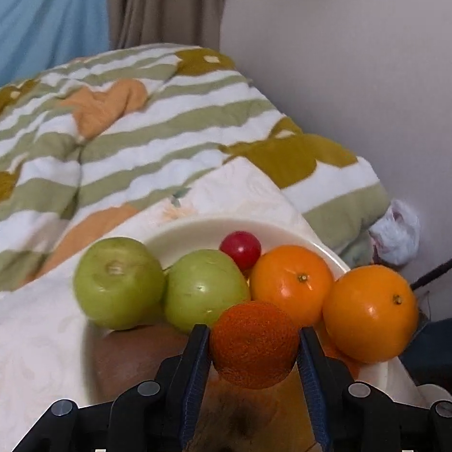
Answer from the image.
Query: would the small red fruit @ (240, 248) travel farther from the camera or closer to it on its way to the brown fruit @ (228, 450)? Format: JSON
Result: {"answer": "closer"}
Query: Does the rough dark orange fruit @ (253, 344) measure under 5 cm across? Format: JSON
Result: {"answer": true}
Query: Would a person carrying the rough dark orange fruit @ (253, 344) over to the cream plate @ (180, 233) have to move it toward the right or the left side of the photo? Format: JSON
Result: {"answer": "left"}
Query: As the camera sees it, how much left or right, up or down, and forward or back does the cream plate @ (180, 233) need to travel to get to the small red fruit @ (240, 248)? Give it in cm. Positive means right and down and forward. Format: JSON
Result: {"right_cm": 4.4, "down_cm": 1.1, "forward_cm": -0.8}
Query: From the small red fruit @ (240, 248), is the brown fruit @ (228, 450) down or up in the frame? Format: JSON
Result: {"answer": "down"}
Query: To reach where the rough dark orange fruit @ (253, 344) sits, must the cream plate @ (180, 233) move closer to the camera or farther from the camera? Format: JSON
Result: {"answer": "closer"}
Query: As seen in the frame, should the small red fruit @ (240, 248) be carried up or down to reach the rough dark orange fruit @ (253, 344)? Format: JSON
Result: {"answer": "down"}
